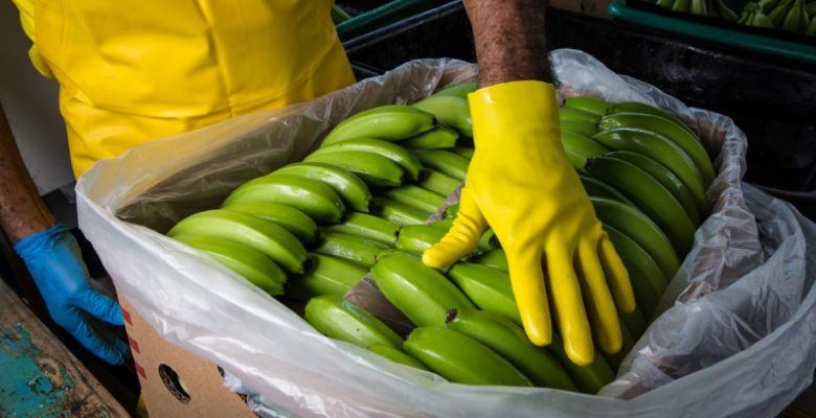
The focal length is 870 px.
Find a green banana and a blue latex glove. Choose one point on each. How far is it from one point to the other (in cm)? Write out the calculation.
Green banana: pixel (246, 235), depth ≈ 83.6 cm
Blue latex glove: pixel (72, 292), depth ≈ 111.3 cm
Difference across the image ≈ 28.6 cm
Depth difference = 111.3 - 83.6 = 27.7 cm
Total distance = √(difference across the image² + depth difference²) = √(28.6² + 27.7²) = 39.8 cm
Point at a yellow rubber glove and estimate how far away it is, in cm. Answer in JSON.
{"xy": [538, 222], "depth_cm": 75.6}
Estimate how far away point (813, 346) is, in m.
0.756
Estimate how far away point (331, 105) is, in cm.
107.6
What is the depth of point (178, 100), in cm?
99.6
